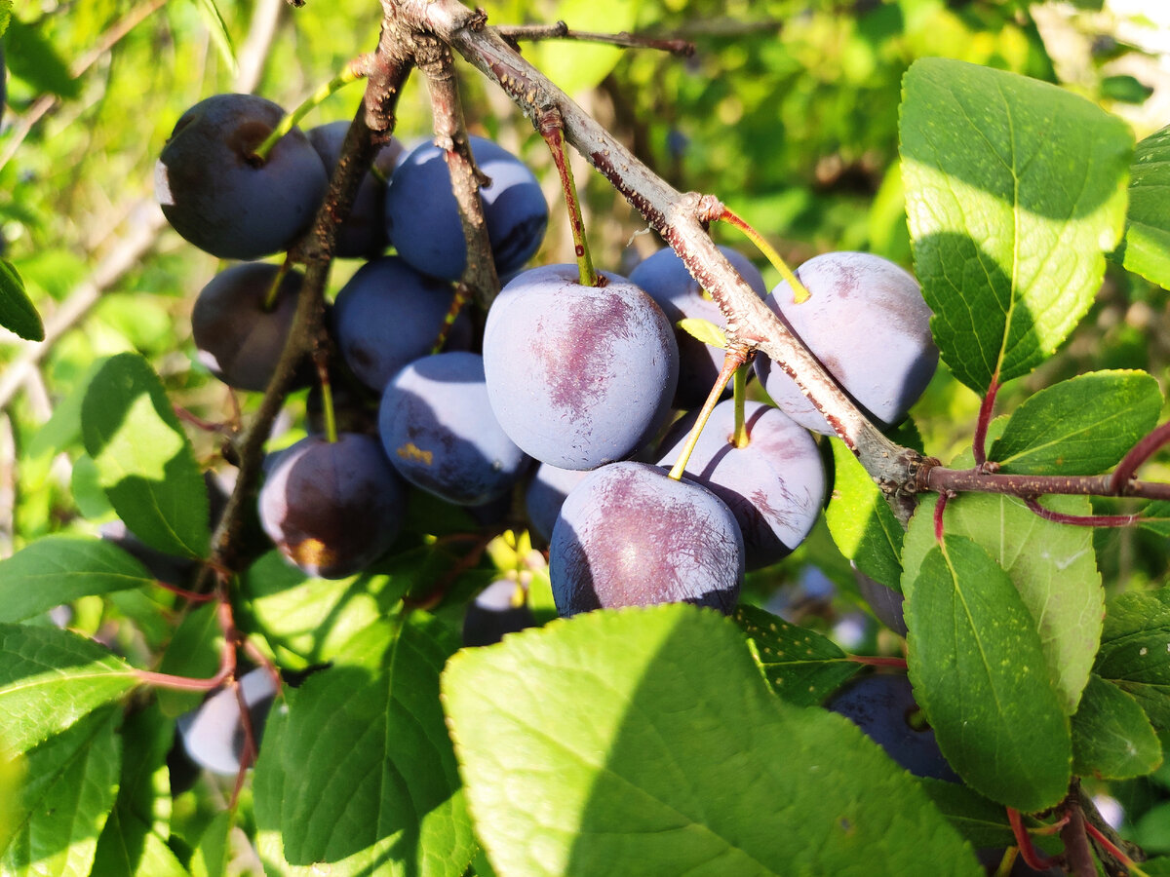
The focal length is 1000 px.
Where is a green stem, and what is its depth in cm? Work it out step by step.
Position in the image: (569, 192)
Edges: (549, 110), (591, 285)
Size in the image = √((591 - 549)² + (285 - 110)²) = 180 px
Actual size ≈ 2.8 cm
Distance = focal length × actual size / size in the image = 1000 × 2.8 / 180 = 15.6 cm
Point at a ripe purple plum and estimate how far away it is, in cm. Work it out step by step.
Position in the image: (579, 367)
Edges: (514, 281), (640, 446)
Size in the image = √((640 - 514)² + (446 - 281)²) = 208 px
Actual size ≈ 3.3 cm
Distance = focal length × actual size / size in the image = 1000 × 3.3 / 208 = 15.9 cm
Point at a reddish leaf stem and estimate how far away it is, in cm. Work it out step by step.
Position in the image: (1081, 516)
Edges: (1024, 503), (1140, 519)
Size in the image = √((1140 - 1024)² + (519 - 503)²) = 117 px
Actual size ≈ 1.6 cm
Distance = focal length × actual size / size in the image = 1000 × 1.6 / 117 = 13.7 cm
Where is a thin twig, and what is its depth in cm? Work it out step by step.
Position in the image: (596, 37)
Edges: (495, 28), (694, 47)
Size in the image = √((694 - 495)² + (47 - 28)²) = 200 px
Actual size ≈ 3.6 cm
Distance = focal length × actual size / size in the image = 1000 × 3.6 / 200 = 18.0 cm
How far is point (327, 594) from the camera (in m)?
0.208
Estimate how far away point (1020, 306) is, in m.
0.150
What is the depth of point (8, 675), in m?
0.178
